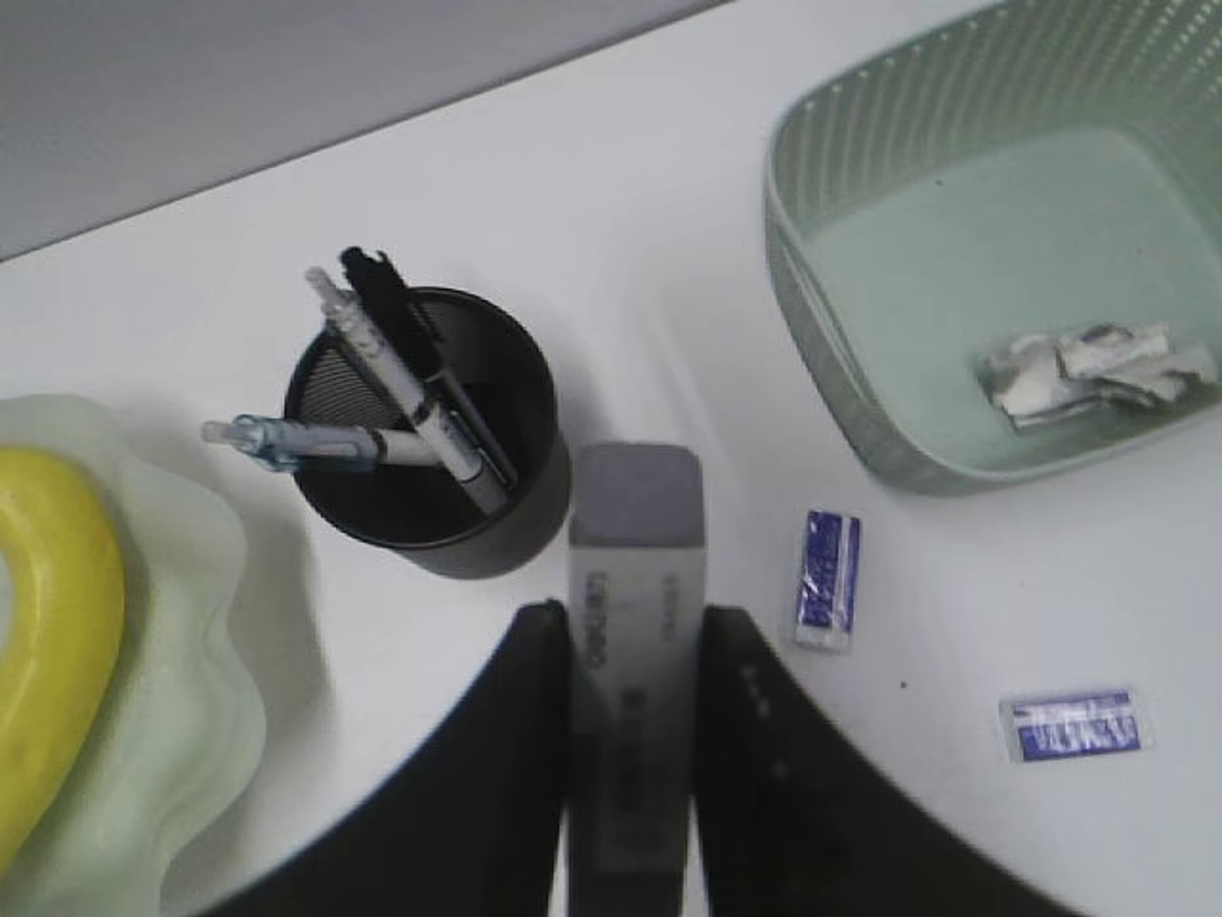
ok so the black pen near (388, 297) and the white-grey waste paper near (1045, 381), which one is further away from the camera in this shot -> The white-grey waste paper is farther.
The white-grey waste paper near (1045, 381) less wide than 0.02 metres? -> Nope
